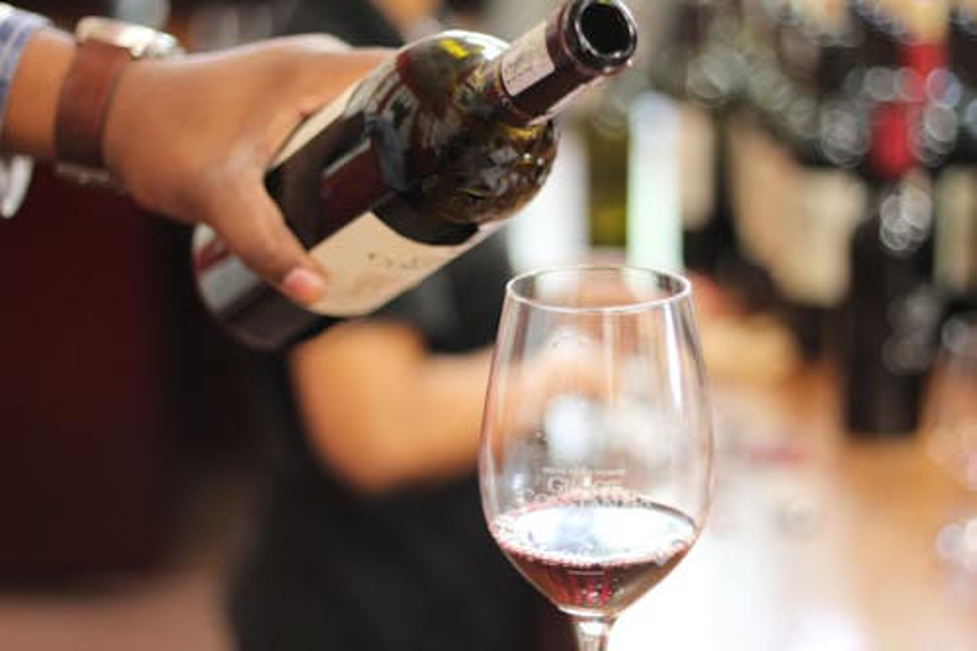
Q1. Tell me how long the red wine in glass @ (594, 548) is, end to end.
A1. 61 mm or so.

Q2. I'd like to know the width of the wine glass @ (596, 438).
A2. Somewhere near 74 mm.

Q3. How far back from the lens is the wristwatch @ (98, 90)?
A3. It's 970 mm away.

